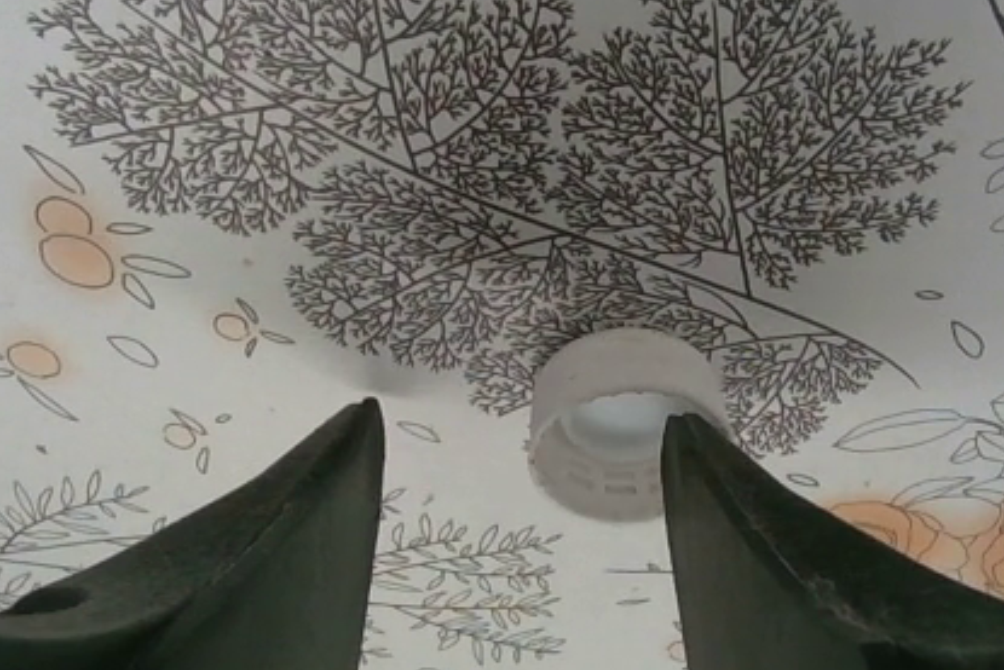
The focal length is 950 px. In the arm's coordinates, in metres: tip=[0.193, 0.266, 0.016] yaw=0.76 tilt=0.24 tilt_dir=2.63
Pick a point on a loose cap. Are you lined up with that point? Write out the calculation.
Loose cap: pixel (613, 431)
Spot straight below the gripper: (522, 418)
Offset right in the picture ≈ 0.014 m
Offset up in the picture ≈ -0.004 m
Picture right, in the arm's axes = (cos(yaw), sin(yaw)) = (cos(0.76), sin(0.76)) = (0.725, 0.689)
Picture up, in the arm's axes = (-sin(yaw), cos(yaw)) = (-0.689, 0.725)
Move = offset right * picture right + offset up * picture up = 0.014 * (0.725, 0.689) + (-0.004) * (-0.689, 0.725) = (0.013, 0.007) m
Goal = tip + move = (0.193, 0.266) + (0.013, 0.007) = (0.206, 0.273) m
Length of the move = sqrt(0.013^2 + 0.007^2) = 0.015 m
Lined up (within 0.02 m)? 0.015 < 0.02, so yes
